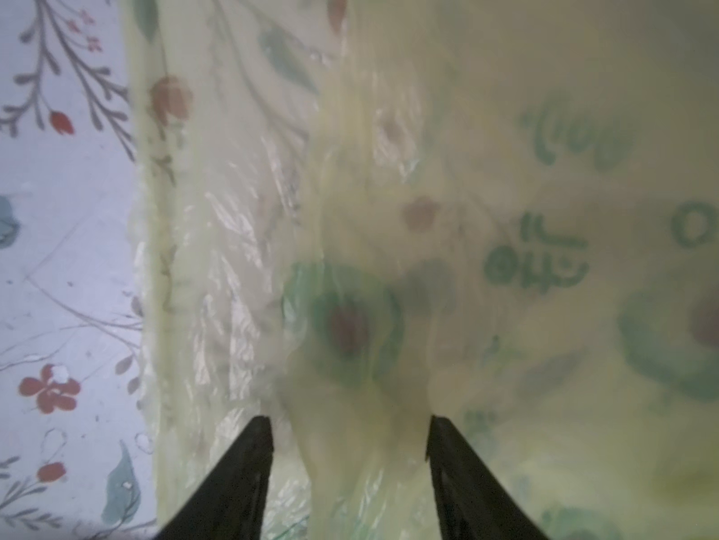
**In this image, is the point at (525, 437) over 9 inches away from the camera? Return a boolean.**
False

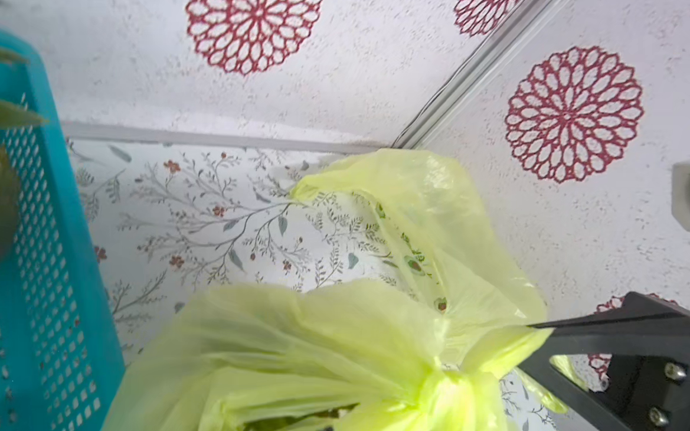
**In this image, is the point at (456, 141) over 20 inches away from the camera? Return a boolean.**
True

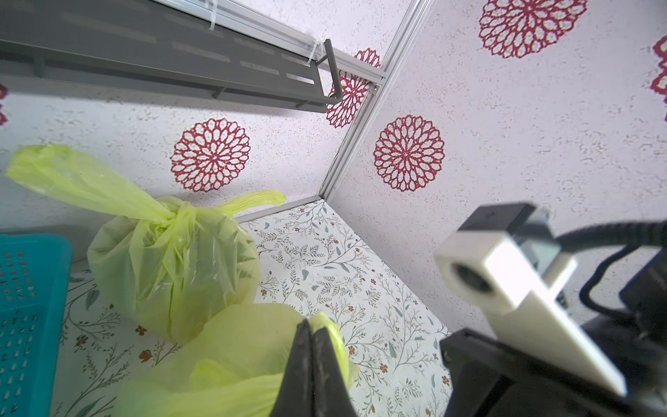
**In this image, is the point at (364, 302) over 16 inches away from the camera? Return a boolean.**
True

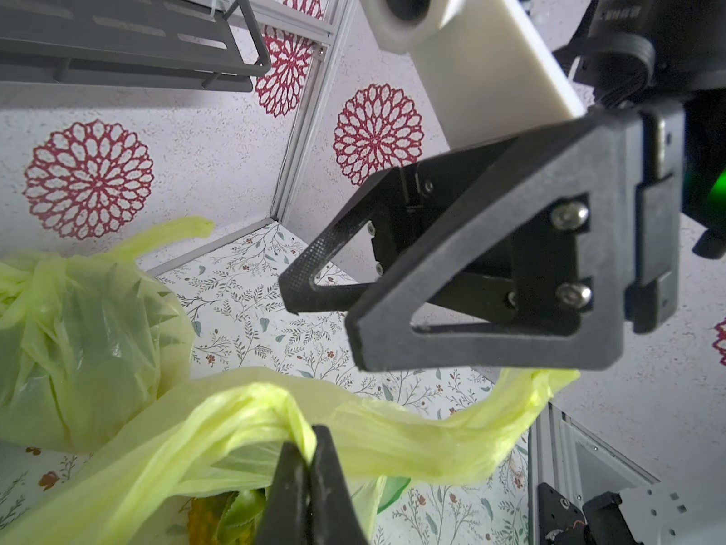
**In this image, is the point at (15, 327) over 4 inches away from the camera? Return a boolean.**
True

